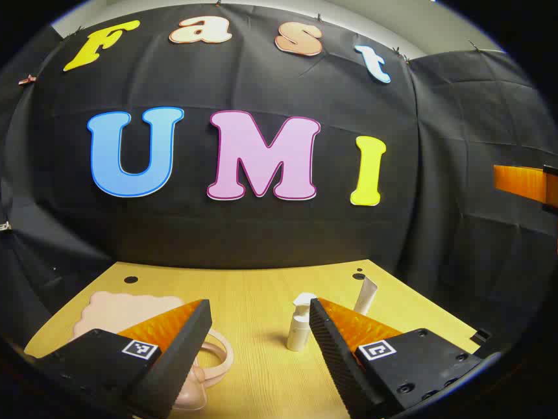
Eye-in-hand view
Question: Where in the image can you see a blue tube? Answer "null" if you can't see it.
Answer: null

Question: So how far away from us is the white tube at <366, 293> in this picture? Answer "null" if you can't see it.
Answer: around 42 centimetres

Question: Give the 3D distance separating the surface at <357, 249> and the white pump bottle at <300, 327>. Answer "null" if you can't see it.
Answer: around 59 centimetres

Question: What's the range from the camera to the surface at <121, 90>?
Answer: around 44 centimetres

